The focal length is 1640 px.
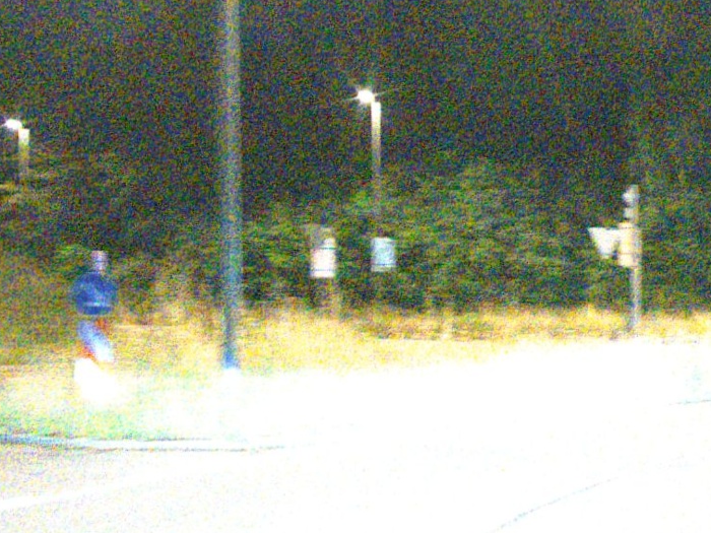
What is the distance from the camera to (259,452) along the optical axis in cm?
1569

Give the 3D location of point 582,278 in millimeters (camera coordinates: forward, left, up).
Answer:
(71951, -10012, -518)

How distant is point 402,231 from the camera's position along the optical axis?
259 feet

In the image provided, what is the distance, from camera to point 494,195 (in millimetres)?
75974

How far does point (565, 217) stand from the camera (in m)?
73.0

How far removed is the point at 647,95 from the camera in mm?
66658

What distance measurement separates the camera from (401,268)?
79.1 meters

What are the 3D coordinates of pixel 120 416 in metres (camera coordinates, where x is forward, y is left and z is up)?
(16.06, 2.22, -1.37)

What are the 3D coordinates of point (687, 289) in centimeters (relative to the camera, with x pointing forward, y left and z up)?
(6928, -1416, -92)

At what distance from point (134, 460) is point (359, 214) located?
6521cm

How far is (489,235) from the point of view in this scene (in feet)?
246

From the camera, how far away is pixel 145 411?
16.1 meters

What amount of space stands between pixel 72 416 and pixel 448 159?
213ft

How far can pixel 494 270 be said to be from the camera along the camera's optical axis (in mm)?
74157
